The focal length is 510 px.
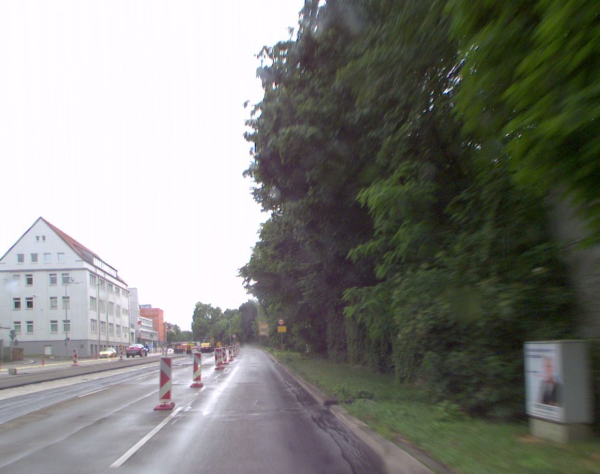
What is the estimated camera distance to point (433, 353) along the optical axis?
939cm

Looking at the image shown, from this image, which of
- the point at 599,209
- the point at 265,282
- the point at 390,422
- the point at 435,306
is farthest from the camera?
the point at 265,282

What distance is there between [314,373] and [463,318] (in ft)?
43.0

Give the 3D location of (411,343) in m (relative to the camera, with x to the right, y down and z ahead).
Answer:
(2.11, 2.05, 9.92)

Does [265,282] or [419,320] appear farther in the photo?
[265,282]

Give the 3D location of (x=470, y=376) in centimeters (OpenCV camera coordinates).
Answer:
(284, 234, 871)

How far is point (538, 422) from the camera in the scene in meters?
7.42

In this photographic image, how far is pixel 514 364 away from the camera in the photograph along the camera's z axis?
8.73 metres

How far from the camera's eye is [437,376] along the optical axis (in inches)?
369

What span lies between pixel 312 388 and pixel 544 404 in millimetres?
8622

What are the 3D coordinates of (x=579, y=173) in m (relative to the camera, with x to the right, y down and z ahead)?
(2.42, -0.49, 4.98)

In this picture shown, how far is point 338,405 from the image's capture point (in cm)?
1092

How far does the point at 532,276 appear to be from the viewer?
30.3 feet

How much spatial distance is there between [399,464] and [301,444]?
2.12 metres

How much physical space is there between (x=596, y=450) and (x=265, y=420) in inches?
226

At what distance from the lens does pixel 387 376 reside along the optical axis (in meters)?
19.9

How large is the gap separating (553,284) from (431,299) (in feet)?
6.50

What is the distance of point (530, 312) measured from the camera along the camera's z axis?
888 centimetres

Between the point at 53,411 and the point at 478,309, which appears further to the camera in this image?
the point at 53,411

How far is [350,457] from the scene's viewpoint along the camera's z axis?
655 centimetres

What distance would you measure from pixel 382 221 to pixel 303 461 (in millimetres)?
7743

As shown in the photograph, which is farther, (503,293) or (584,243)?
(503,293)

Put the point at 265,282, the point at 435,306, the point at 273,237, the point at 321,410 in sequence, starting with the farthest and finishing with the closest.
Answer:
the point at 265,282 > the point at 273,237 > the point at 321,410 > the point at 435,306
